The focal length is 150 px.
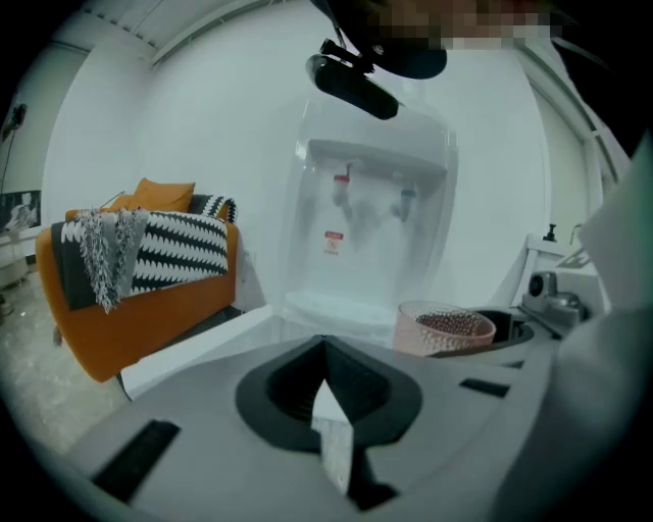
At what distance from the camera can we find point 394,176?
25.0 centimetres

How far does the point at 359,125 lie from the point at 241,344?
441 mm

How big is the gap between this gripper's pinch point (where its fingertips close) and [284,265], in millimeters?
194

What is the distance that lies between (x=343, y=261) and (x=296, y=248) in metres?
0.093

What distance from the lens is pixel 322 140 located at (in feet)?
0.729

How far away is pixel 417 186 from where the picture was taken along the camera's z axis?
245mm

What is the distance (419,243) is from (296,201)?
0.239 metres

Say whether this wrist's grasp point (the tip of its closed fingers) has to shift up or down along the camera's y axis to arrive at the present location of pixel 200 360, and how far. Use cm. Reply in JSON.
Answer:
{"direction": "down", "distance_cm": 9.4}

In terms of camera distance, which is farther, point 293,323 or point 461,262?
point 461,262

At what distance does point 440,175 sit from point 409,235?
125 mm

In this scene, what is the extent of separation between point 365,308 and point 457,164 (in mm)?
326

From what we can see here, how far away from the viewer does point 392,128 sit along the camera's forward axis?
0.200 metres

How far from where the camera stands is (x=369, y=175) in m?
0.256

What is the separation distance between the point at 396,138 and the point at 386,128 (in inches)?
0.93

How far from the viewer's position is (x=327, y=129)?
0.710 ft

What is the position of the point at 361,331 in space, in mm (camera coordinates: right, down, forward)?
(69, 138, 280)

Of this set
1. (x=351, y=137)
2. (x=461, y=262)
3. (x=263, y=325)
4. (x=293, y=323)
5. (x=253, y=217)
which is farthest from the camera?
(x=253, y=217)

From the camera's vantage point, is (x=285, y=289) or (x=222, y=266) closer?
(x=285, y=289)

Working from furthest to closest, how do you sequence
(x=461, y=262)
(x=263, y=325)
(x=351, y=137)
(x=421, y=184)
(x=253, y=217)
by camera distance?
(x=253, y=217) > (x=461, y=262) > (x=263, y=325) > (x=421, y=184) > (x=351, y=137)

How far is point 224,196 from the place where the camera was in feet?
2.069

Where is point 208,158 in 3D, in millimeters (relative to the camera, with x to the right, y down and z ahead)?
(-626, -548, 608)

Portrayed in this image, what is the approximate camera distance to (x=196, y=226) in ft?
1.301

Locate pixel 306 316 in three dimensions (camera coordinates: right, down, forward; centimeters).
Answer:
(-3.9, 11.0, 29.1)

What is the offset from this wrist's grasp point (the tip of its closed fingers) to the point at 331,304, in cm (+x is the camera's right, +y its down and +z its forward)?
(0.1, 3.1, 18.3)

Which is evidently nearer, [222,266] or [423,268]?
[423,268]

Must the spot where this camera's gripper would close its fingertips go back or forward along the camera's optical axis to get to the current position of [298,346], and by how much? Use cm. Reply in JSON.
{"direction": "back", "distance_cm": 1.9}

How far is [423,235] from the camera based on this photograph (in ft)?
0.848
